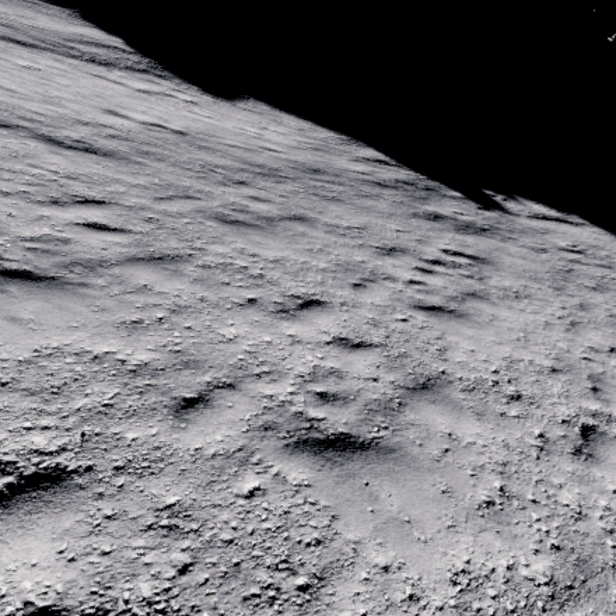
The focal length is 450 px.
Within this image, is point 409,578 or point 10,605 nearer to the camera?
point 10,605

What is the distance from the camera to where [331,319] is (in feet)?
20.8

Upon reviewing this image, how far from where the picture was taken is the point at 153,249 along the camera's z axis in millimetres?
6954

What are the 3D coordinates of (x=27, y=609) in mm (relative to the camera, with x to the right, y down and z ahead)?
(-1515, 1654, 2503)

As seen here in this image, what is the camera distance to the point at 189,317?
555 centimetres

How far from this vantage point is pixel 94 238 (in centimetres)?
681

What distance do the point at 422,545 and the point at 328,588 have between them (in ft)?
2.89

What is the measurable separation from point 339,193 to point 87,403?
405 inches

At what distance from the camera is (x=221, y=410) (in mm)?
4219

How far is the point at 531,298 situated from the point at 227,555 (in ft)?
28.5

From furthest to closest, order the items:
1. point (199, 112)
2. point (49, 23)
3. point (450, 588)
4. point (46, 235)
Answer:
point (49, 23)
point (199, 112)
point (46, 235)
point (450, 588)

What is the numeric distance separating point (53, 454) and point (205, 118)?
54.1ft

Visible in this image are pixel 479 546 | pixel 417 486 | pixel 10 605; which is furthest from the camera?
pixel 417 486

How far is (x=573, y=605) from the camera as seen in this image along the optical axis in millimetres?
3074

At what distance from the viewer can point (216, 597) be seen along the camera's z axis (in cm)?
271

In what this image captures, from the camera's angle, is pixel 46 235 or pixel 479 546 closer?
pixel 479 546

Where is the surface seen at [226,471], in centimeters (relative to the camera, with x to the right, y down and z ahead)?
(-64, 132, 360)

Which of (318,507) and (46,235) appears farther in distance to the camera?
(46,235)

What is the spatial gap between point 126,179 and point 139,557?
26.5 feet

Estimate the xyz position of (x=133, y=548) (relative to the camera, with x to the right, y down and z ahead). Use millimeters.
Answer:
(-1107, 1555, 2908)

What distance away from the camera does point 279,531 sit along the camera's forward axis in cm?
320

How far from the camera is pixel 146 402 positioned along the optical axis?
162 inches

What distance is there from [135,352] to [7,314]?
1.27 m
